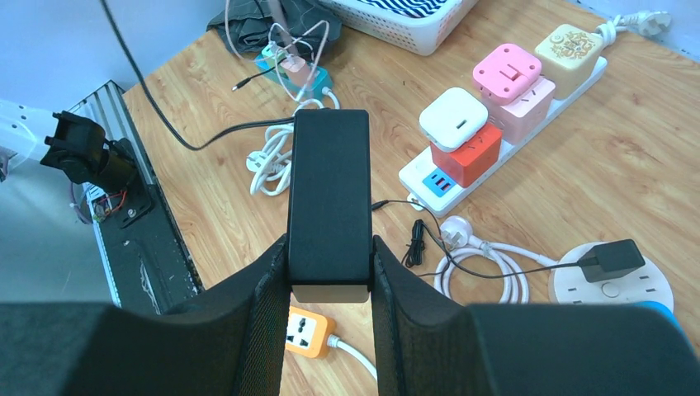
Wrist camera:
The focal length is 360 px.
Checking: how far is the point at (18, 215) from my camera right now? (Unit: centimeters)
Its depth is about 70.2 centimeters.
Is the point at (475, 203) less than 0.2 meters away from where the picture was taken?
No
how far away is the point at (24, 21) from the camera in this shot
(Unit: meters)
Somewhere near 0.662 meters.
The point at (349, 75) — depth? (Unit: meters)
Approximately 0.610 meters.
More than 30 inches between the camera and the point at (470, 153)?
No
